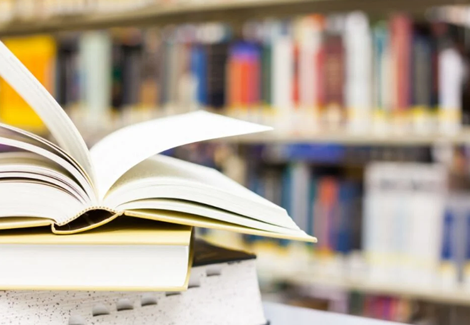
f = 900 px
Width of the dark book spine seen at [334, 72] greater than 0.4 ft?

Nope.

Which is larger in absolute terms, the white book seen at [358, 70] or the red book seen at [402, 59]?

white book

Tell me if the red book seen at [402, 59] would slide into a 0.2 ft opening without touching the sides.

Yep.

